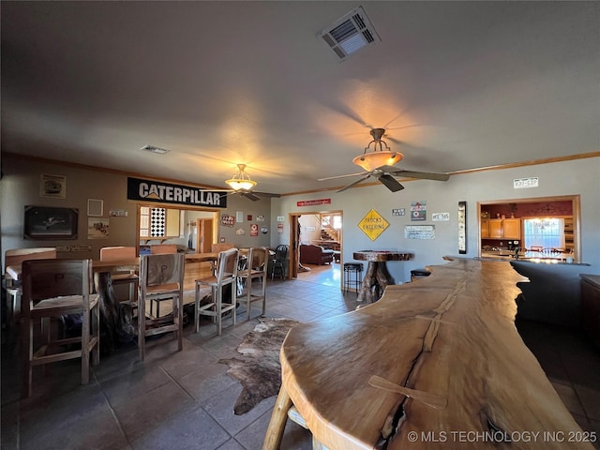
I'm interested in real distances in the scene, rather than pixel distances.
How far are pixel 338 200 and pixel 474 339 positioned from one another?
528cm

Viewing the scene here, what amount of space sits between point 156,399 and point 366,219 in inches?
188

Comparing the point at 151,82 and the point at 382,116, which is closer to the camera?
the point at 151,82

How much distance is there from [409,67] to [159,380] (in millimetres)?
3223

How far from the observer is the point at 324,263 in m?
10.1

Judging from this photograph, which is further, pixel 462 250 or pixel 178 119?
pixel 462 250

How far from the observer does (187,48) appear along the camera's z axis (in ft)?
4.89

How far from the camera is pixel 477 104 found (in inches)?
82.5

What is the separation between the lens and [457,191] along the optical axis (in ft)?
14.6

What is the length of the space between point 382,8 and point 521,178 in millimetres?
4126

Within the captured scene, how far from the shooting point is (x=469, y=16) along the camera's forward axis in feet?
4.13

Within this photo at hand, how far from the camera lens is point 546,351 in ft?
9.02

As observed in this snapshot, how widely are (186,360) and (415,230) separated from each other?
4484 millimetres

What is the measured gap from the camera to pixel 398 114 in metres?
2.28

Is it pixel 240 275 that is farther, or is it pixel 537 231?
pixel 537 231

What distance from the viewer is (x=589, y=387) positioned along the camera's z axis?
6.81 ft

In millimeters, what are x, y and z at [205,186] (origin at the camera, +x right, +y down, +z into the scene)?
(-2398, -990, 6023)

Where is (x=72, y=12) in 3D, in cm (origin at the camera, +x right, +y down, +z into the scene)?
(-121, -113, 126)

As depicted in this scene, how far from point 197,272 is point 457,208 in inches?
295

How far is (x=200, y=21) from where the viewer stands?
130 cm

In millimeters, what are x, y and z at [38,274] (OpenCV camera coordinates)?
(-2082, 392, 1887)

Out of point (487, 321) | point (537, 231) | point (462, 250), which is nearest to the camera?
point (487, 321)

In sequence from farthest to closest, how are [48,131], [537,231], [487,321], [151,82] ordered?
[537,231], [48,131], [151,82], [487,321]
